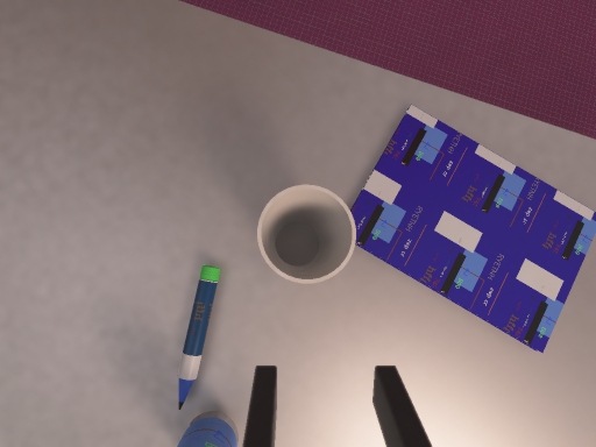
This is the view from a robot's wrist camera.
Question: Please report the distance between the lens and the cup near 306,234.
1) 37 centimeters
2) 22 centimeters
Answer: 1)

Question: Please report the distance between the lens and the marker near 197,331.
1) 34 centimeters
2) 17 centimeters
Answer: 1)

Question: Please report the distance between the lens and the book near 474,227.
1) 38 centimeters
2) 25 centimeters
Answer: 1)

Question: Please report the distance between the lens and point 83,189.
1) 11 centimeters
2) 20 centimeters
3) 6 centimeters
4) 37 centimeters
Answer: 4)

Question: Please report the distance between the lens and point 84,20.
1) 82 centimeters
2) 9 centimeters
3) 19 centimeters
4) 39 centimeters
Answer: 4)

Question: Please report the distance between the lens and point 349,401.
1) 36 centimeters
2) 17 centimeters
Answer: 1)

